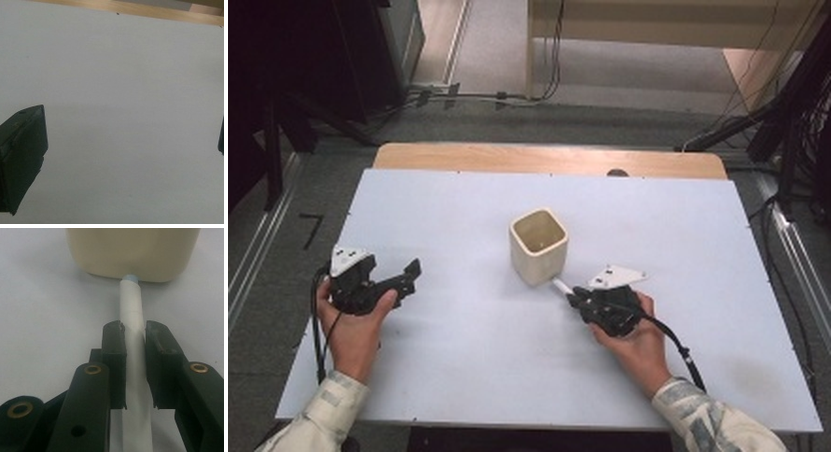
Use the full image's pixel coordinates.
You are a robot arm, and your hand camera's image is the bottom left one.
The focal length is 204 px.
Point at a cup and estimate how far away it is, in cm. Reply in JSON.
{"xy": [133, 251], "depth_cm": 11.7}
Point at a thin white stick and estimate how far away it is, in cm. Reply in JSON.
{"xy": [132, 307], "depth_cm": 10.7}
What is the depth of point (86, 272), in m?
0.154
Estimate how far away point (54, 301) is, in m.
0.141
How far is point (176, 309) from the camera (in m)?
0.134
